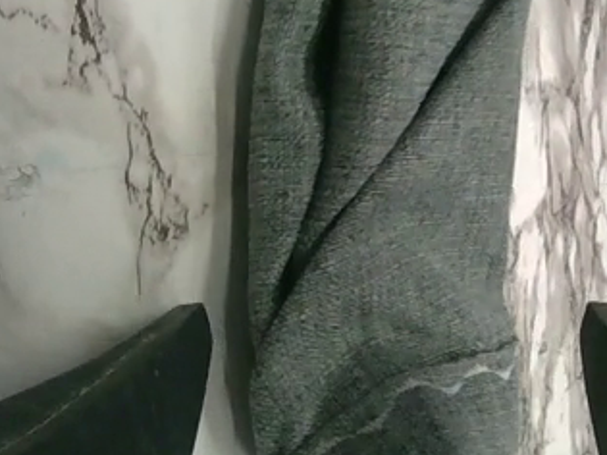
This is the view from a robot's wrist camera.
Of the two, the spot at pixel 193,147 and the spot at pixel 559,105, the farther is the spot at pixel 559,105.
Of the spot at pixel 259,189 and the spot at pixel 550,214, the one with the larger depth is the spot at pixel 550,214.
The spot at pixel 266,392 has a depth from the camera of 15.5 centimeters.
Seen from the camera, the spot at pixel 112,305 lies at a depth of 15.0 centimeters.
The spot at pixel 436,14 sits 15.1 centimeters from the camera.
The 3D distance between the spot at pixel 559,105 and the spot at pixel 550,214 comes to 4.1 centimeters.
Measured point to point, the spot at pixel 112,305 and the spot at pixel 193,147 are 3.5 centimeters apart.
